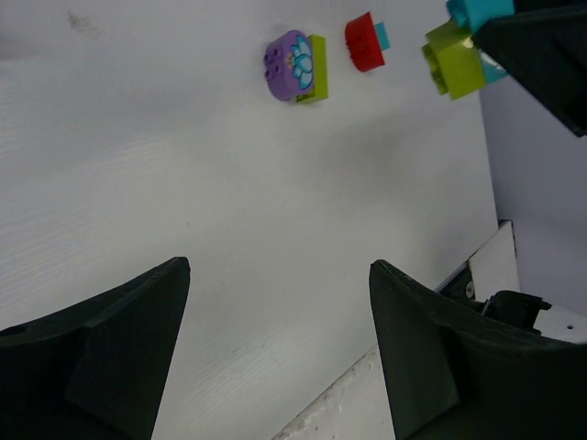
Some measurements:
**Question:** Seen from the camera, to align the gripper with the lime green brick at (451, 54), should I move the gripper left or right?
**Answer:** right

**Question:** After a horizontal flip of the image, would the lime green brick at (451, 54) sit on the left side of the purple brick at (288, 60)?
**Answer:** yes

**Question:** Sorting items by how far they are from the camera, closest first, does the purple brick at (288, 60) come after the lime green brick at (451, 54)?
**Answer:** yes

